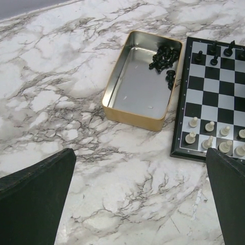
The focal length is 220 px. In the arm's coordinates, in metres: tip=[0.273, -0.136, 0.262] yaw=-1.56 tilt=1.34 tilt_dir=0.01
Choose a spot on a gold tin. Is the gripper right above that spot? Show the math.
Gold tin: at (133, 116)
Where the gripper would land: (140, 203)
Error right in the picture: about -0.014 m
Error up in the picture: about 0.139 m
Picture right, in the arm's axes = (cos(yaw), sin(yaw)) = (cos(-1.56), sin(-1.56)) = (0.011, -1.000)
Picture up, in the arm's axes = (-sin(yaw), cos(yaw)) = (1.000, 0.011)
Move = error right * picture right + error up * picture up = -0.014 * (0.011, -1.000) + 0.139 * (1.000, 0.011) = (0.139, 0.016) m
New position = tip + move = (0.273, -0.136) + (0.139, 0.016) = (0.412, -0.120) m
Distance to move = sqrt(0.139^2 + 0.016^2) = 0.140 m
Lined up (within 0.02 m)? 0.140 >= 0.02, so no
